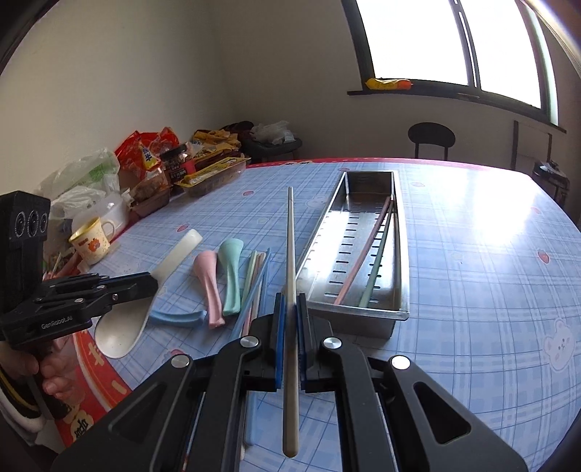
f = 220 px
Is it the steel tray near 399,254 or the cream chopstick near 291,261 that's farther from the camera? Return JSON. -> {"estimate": "steel tray"}
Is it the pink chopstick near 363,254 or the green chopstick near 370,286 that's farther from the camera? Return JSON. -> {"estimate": "pink chopstick"}
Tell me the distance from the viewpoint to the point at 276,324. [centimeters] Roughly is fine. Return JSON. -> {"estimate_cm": 9}
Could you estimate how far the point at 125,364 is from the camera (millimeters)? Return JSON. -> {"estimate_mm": 167}
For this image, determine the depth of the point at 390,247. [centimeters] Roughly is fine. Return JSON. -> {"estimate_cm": 25}
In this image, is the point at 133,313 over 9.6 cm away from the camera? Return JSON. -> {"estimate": true}
